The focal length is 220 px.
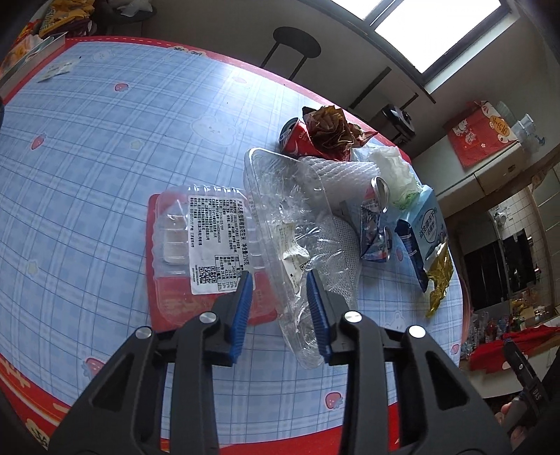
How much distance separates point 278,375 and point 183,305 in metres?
0.12

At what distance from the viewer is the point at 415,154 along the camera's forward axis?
168.9 centimetres

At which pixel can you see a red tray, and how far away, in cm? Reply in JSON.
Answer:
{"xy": [168, 298], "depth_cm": 16.5}

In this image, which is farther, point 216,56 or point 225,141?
point 216,56

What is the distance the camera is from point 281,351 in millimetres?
192

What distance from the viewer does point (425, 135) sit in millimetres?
1473

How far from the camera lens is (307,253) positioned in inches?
7.72

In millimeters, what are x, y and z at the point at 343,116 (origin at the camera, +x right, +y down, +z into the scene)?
(92, -160, 277)

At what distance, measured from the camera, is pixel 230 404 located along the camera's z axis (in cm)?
14.6

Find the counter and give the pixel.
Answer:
(87,147)

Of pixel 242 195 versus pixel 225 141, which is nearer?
pixel 242 195

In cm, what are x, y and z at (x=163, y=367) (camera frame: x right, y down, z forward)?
(-4.5, 5.5, 6.0)

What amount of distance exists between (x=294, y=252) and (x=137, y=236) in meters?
0.15

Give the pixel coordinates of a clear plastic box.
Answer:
[290,241]

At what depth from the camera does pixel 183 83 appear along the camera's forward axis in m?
0.28

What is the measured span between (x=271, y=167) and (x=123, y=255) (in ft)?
0.53

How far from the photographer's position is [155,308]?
156 millimetres

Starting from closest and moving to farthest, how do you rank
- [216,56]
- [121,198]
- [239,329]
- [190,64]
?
[239,329], [121,198], [190,64], [216,56]

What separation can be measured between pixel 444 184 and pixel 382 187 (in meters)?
1.57

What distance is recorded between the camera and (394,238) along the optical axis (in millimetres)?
362
